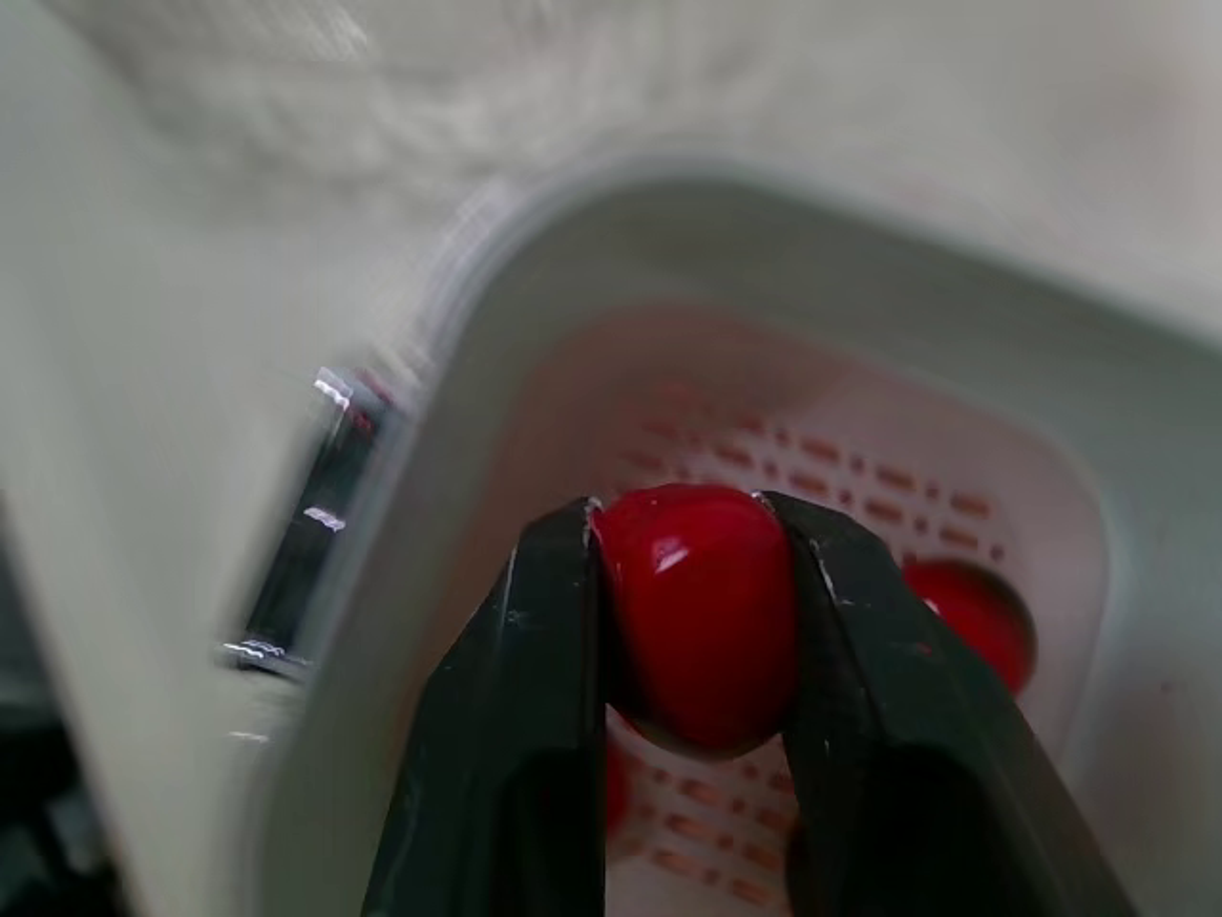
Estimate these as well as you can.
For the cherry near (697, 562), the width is 1.9 cm.
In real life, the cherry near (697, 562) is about 2.8 cm long.
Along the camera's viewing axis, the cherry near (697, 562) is 7.6 cm out.
